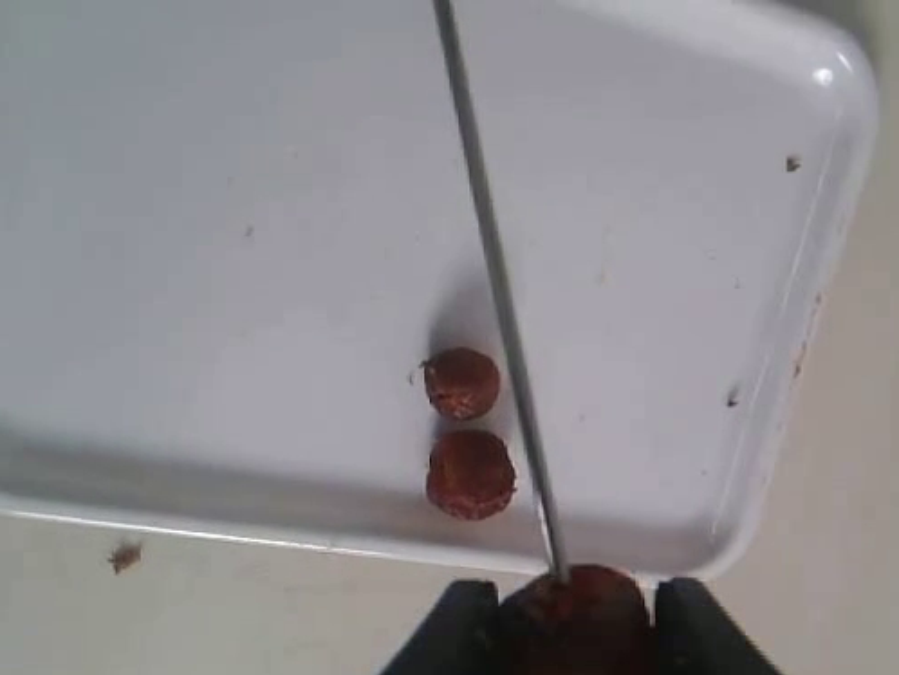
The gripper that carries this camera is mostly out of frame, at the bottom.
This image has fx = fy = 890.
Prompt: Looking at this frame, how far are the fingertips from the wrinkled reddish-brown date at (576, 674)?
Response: 0.4 in

